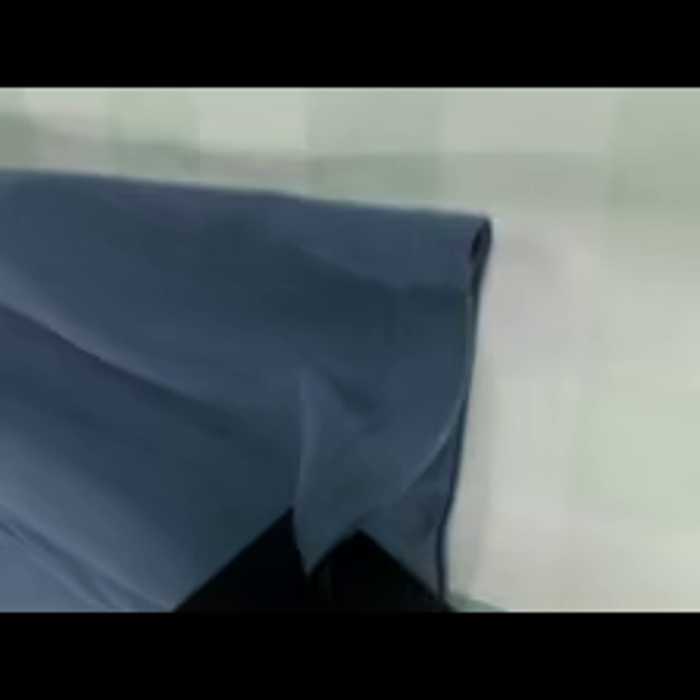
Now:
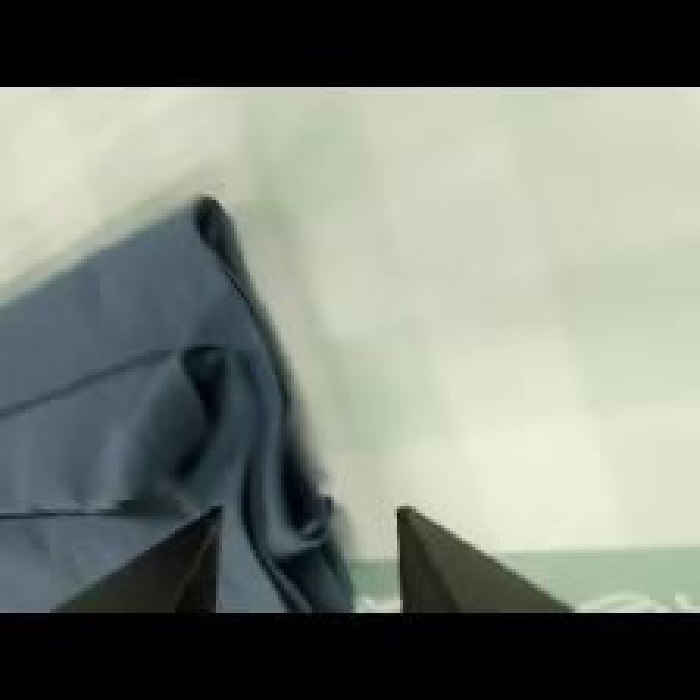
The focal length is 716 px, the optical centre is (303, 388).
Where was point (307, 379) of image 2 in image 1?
[485, 398]
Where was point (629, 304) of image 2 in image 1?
out of view
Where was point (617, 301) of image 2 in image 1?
out of view
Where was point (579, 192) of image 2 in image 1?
out of view
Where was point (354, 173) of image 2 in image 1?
out of view
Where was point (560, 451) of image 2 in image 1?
out of view
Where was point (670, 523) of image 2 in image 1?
out of view
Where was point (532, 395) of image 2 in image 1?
out of view
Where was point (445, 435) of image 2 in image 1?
[649, 532]
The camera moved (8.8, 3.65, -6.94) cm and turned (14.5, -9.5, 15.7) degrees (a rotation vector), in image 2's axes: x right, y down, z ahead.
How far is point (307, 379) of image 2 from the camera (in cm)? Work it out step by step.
Match in image 1: (485, 398)
Lens distortion: small
Corrected for the turn = (485, 398) rotated by (-14.5, 9.5, -15.7) degrees = (646, 516)
Disparity in x = 646 - 307 = 339 px
Pixels from centre = 646 - 303 = 343 px
Depth = (focal length * move right - pixels from centre * move ahead) / disparity = (716 * 8.8 - 343 * (-6.94)) / 339 = (6300.8 - (-2380.42)) / 339 = 8681.22 / 339 = 25.6 cm
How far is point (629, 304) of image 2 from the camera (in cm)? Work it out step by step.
Match in image 1: out of view, so can't triangulate
Depth: about 18.5 cm
